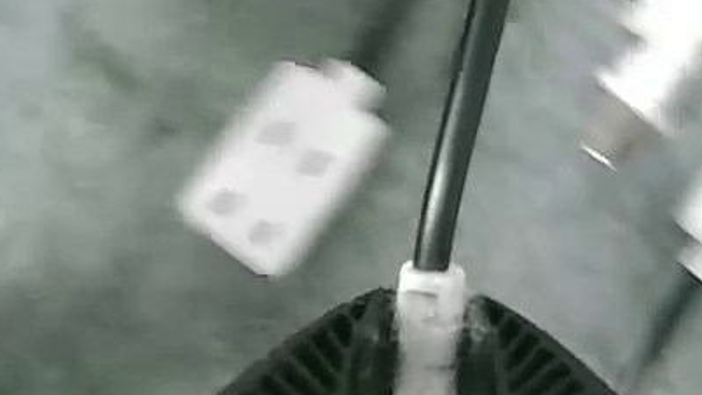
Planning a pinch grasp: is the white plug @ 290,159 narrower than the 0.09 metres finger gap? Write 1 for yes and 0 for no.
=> 1
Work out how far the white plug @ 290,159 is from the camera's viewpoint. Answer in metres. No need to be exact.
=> Roughly 0.22 metres.
